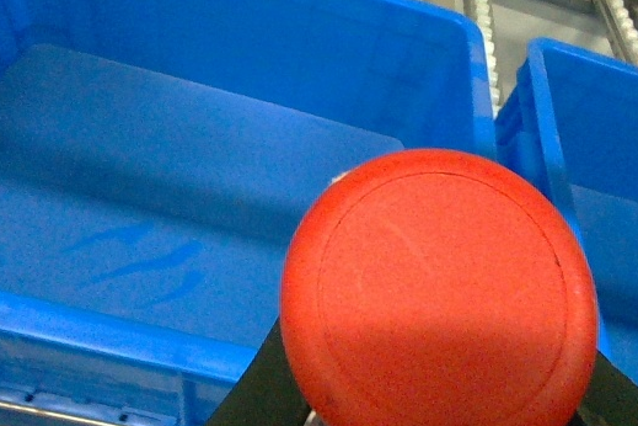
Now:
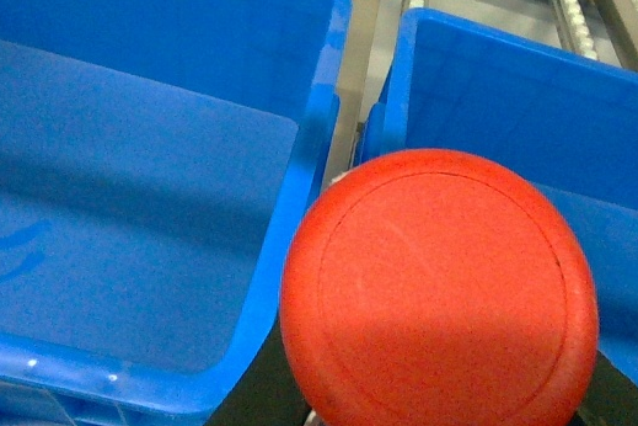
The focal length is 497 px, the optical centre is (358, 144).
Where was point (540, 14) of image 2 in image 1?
[586, 26]
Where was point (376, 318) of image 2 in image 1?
moved
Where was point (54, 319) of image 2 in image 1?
[221, 335]
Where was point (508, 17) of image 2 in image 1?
[553, 29]
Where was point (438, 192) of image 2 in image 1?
moved
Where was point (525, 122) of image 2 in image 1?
[625, 142]
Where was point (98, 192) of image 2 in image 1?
[237, 212]
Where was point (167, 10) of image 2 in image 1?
[297, 38]
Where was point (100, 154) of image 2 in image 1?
[231, 175]
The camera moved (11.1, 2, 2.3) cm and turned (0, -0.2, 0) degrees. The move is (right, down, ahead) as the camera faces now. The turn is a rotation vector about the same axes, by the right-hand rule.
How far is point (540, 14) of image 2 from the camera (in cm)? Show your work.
Same point in image 1: (586, 26)
Lens distortion: small
Corrected for the turn = (586, 26) rotated by (0, 0.2, 0) degrees = (588, 26)
Shift in x = 588 - 540 = 48 px
Pixels from centre = 588 - 358 = 230 px
Depth = (focal length · move right - pixels from centre · move ahead) / shift = (497 · 11.1 - 230 · 2.3) / 48 = (5516.7 - 529) / 48 = 4987.7 / 48 = 103.9 cm
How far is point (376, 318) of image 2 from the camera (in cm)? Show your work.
Same point in image 1: it moved, so can't triangulate
Estimated depth ≈ 6.2 cm
